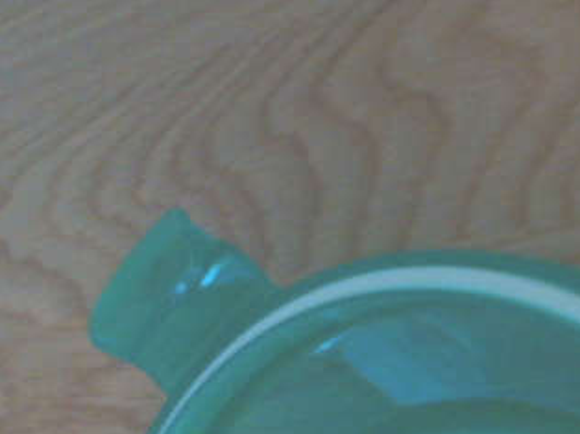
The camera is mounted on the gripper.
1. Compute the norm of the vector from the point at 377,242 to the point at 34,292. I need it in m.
0.108
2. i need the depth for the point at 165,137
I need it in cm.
25.4
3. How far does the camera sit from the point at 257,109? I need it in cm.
23.5
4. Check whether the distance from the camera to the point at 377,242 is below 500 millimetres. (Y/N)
Y
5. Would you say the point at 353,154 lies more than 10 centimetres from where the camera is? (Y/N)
Y
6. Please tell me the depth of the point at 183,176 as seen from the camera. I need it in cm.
24.9
